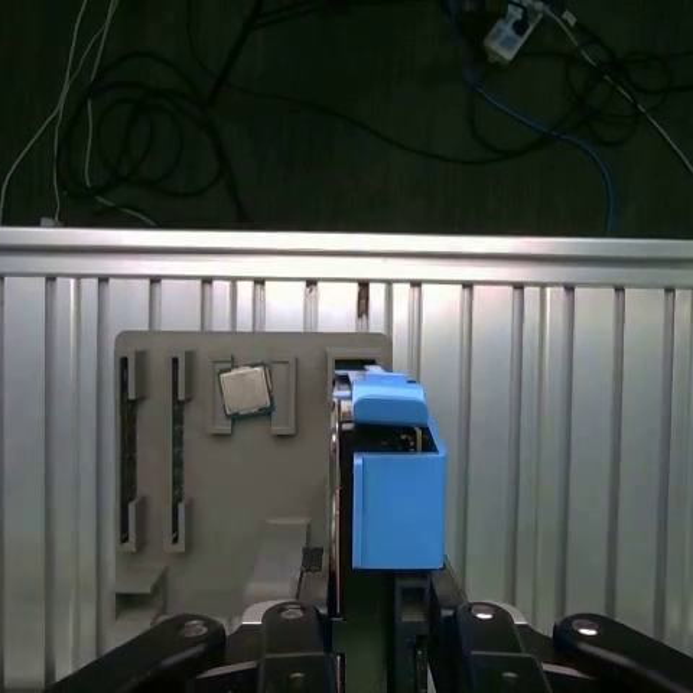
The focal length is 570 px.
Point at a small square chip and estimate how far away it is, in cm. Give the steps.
Location: (246, 386)
Opposite edges: (221, 394), (271, 387)
Apparent size = √((271 − 221)² + (394 − 387)²) = 50 px
Actual size ≈ 3.7 cm
Depth = focal length × actual size / apparent size = 570 × 3.7 / 50 = 42.2 cm
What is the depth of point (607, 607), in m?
0.448
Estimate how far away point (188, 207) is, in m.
1.279
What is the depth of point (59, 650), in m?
0.443
